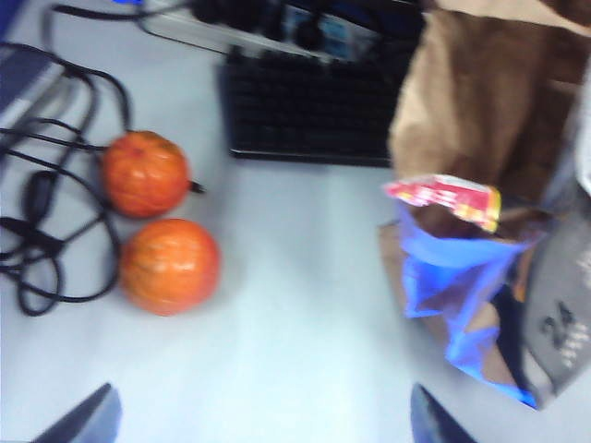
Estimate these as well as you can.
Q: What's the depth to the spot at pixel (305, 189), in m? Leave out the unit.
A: 0.471
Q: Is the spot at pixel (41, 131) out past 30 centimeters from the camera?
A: yes
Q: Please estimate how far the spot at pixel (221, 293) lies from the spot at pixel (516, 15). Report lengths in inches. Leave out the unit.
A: 11.9
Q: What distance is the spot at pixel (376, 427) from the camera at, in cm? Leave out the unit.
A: 36.3
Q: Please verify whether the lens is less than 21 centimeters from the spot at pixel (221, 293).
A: no
